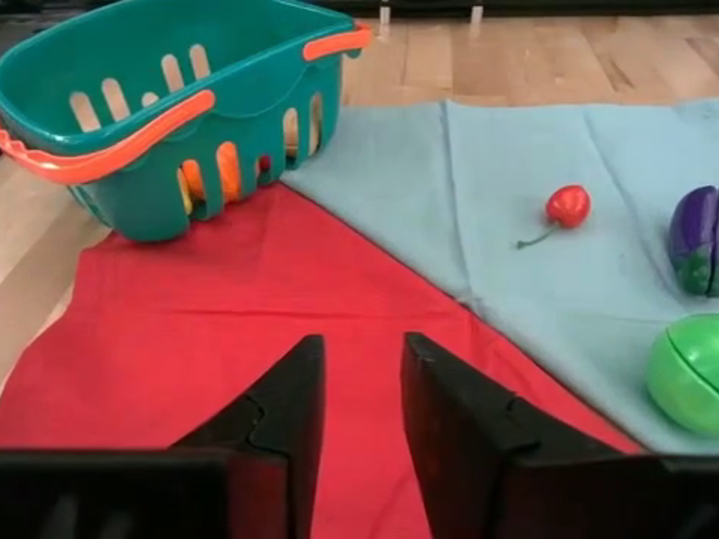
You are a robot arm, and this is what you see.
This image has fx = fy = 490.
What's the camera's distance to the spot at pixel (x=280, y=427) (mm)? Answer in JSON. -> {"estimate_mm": 64}
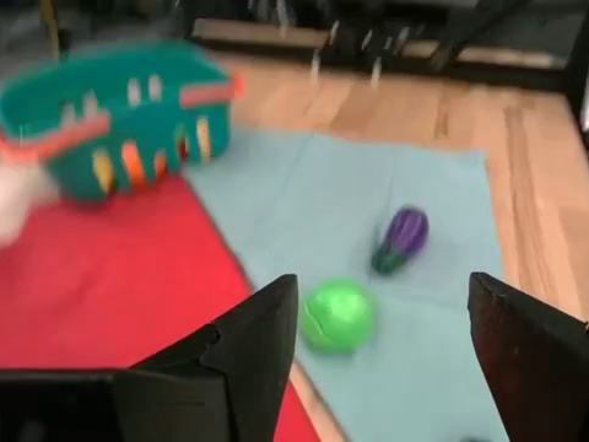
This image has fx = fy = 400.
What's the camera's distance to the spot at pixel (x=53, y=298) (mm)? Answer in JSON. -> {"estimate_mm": 318}
